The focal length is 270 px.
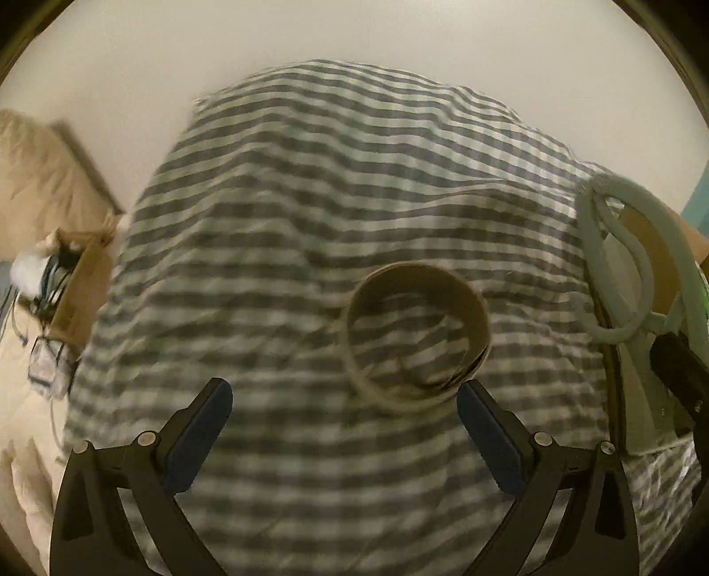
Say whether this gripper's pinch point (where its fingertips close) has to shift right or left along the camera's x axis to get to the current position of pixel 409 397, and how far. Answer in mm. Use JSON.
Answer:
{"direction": "right", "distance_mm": 35}

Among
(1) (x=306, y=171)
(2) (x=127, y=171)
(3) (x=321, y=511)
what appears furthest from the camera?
(2) (x=127, y=171)

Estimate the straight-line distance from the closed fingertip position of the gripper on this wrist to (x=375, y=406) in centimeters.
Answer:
2.7

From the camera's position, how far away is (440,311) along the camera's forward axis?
16.8 centimetres

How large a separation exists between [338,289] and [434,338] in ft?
0.219

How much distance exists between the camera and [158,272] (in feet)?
0.457

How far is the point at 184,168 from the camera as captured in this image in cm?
15.2

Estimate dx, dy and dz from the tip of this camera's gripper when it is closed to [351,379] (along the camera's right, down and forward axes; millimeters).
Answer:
(4, 7, 13)

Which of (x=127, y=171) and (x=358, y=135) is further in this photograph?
(x=127, y=171)

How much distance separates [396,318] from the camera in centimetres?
16.7

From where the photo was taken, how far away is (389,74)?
0.183 m

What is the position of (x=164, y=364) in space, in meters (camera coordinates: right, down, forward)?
(-0.095, 0.033, 0.120)

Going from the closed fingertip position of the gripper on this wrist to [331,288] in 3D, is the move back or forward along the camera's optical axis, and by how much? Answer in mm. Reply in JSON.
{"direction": "forward", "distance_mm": 37}

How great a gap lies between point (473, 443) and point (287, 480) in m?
0.097

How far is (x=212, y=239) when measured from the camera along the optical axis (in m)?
0.142

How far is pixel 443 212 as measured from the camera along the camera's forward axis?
174mm

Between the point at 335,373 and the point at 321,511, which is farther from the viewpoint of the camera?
the point at 335,373

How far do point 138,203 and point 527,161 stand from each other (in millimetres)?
327

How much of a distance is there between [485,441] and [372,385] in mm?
73

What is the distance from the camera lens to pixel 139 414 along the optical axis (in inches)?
3.87

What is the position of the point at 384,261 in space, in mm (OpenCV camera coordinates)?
(26, -26, 173)

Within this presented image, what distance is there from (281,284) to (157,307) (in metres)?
0.076

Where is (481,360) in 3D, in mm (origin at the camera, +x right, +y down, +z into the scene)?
(75, 32, 133)

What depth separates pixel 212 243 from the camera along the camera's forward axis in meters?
0.141

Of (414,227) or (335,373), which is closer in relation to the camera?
(335,373)

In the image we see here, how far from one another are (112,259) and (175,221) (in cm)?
31.3

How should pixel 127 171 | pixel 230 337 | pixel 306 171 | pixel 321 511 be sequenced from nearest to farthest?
pixel 321 511, pixel 230 337, pixel 306 171, pixel 127 171
